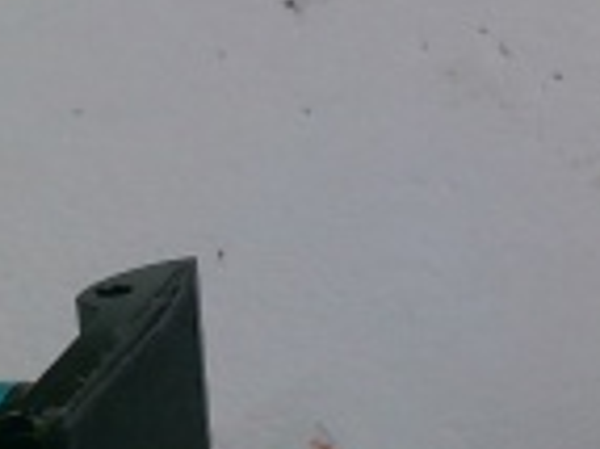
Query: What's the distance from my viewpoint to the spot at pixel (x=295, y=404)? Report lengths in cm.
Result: around 16.8 centimetres
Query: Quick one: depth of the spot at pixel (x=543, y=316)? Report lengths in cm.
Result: around 17.7 centimetres
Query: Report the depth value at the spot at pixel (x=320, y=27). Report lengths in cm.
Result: around 24.5 centimetres
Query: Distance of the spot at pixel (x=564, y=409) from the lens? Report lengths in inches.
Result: around 6.4 inches
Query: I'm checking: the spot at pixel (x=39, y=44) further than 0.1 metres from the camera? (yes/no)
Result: yes
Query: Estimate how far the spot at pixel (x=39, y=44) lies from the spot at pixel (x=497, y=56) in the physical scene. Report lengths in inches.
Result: around 4.6 inches
